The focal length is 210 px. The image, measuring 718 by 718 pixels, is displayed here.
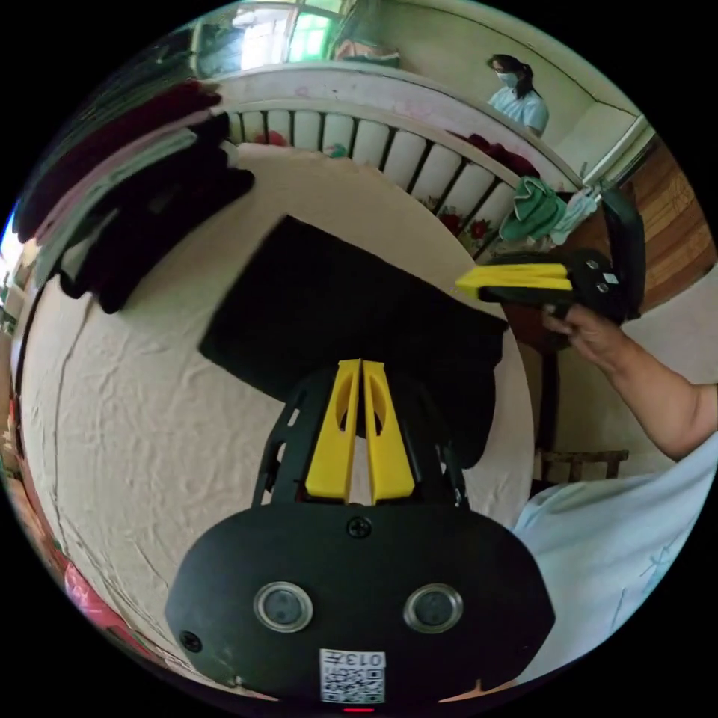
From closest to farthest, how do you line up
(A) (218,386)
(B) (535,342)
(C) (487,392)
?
(A) (218,386), (C) (487,392), (B) (535,342)

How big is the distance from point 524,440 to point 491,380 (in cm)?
13.5

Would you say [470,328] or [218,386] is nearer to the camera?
[218,386]

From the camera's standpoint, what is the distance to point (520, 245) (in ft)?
1.993

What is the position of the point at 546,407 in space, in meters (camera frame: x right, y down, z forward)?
(1.411, 0.327, 1.204)

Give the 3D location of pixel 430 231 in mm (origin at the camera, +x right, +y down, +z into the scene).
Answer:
(122, -235, 316)

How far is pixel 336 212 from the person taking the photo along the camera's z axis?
0.286m

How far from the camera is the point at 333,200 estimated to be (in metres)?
0.292

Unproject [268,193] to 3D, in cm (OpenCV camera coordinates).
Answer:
(-16.4, -30.4, 27.6)

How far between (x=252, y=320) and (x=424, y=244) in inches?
11.14

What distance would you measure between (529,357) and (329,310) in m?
1.758

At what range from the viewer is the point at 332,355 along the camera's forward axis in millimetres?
227

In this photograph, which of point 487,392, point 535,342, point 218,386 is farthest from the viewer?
point 535,342

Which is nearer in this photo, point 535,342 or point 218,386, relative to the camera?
point 218,386

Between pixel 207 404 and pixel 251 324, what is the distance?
104mm

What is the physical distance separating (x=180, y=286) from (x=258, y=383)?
18.7cm

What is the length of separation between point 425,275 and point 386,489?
0.295 meters

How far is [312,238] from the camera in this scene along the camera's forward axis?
263 mm

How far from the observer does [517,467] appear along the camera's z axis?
26.1cm

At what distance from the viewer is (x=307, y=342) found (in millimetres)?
226

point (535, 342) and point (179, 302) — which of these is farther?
point (535, 342)

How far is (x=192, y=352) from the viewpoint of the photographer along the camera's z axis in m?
0.200

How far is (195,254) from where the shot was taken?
0.745 feet
